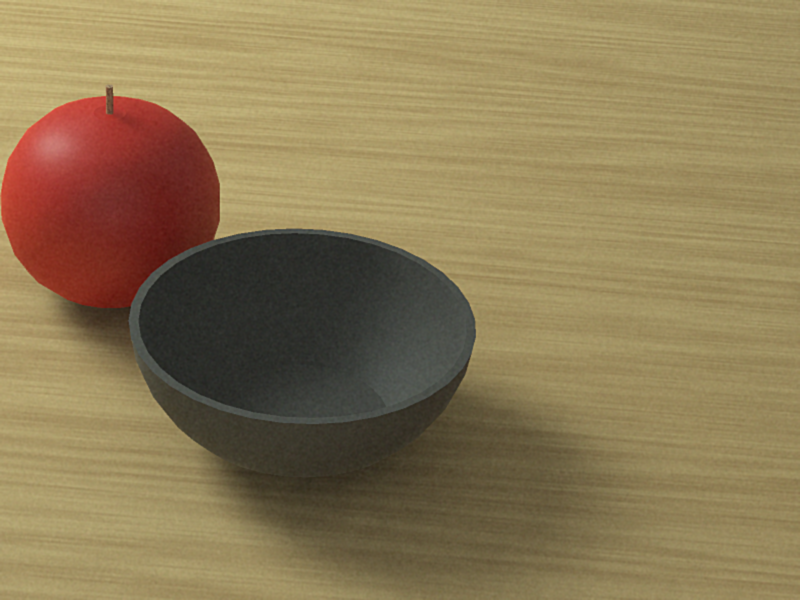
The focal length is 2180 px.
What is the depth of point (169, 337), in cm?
70.5
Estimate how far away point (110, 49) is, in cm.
92.0
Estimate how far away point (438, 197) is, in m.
0.834
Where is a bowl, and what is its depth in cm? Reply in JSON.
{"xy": [301, 348], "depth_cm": 73.1}
